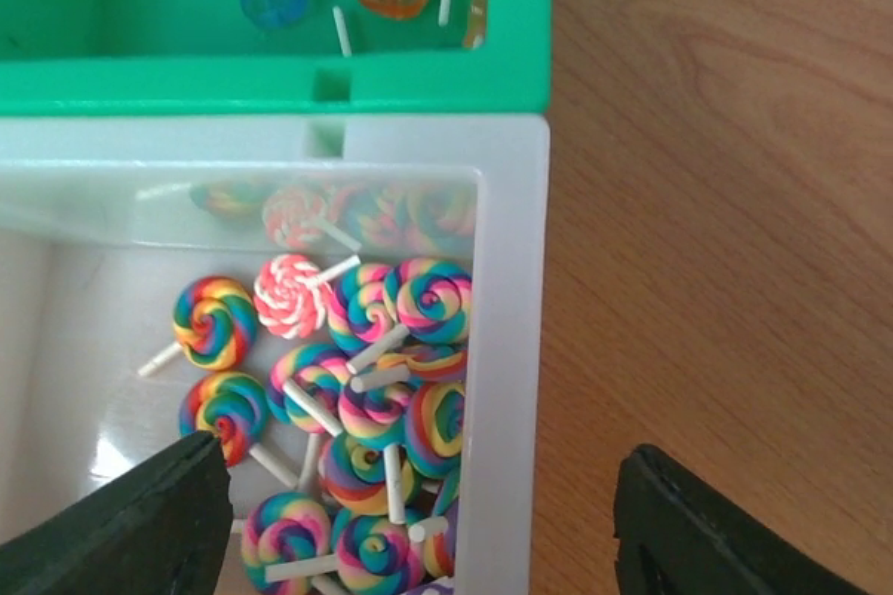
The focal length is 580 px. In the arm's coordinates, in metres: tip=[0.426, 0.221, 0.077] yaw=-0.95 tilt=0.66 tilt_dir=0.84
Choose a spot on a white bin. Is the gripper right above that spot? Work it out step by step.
White bin: at (79, 236)
Going straight down, the gripper lands at: (459, 444)
Offset right in the picture ≈ -0.115 m
Offset up in the picture ≈ 0.056 m
Picture right, in the arm's axes = (cos(yaw), sin(yaw)) = (cos(-0.95), sin(-0.95)) = (0.582, -0.813)
Picture up, in the arm's axes = (-sin(yaw), cos(yaw)) = (0.813, 0.582)
Move = offset right × picture right + offset up × picture up = -0.115 × (0.582, -0.813) + 0.056 × (0.813, 0.582) = (-0.021, 0.126) m
New position = tip + move = (0.426, 0.221) + (-0.021, 0.126) = (0.405, 0.347) m
Distance to move = √((-0.021)² + 0.126²) = 0.128 m
Lined up (within 0.02 m)? 0.128 ≥ 0.02, so no
